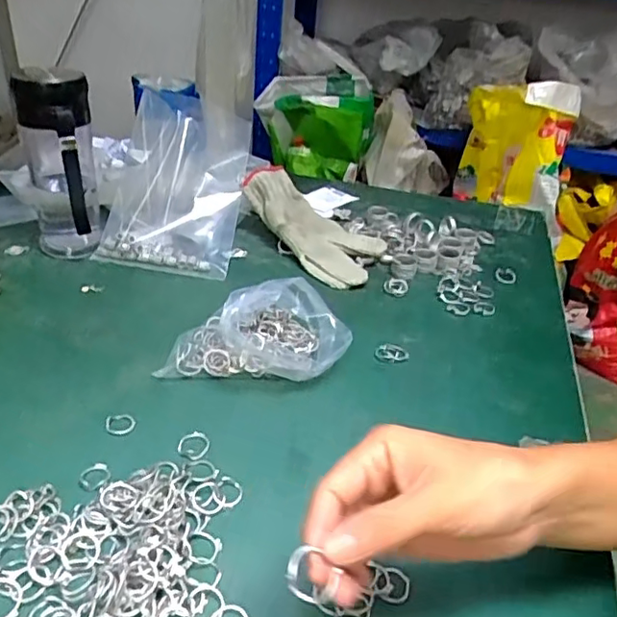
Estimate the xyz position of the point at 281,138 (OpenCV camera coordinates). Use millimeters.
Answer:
(-82, -511, 1765)

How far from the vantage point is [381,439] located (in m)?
0.276

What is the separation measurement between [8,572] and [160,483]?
0.095 meters

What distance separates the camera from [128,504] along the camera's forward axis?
36.3cm

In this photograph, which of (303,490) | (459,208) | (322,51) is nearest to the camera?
(303,490)

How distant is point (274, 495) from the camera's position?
390 millimetres

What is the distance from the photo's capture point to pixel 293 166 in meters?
1.738

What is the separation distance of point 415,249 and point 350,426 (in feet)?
0.989

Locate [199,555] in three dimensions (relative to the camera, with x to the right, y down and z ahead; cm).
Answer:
(-6.5, 14.6, 34.8)

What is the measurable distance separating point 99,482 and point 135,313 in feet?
0.673

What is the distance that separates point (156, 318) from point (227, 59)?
0.348 m

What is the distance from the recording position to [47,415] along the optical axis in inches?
17.33

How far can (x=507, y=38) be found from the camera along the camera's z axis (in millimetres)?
1645

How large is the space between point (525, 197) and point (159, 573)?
5.081 feet

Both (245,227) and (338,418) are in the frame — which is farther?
(245,227)

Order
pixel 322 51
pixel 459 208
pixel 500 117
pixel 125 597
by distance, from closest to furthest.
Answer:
1. pixel 125 597
2. pixel 459 208
3. pixel 500 117
4. pixel 322 51

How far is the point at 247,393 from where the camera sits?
468 millimetres

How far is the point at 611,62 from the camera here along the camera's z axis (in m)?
1.554

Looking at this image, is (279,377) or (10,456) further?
(279,377)

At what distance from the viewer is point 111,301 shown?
567mm

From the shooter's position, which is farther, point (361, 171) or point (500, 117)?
point (361, 171)

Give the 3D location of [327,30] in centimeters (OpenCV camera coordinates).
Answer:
(5.9, -87.6, 184.6)

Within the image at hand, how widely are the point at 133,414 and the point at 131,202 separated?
1.004 ft
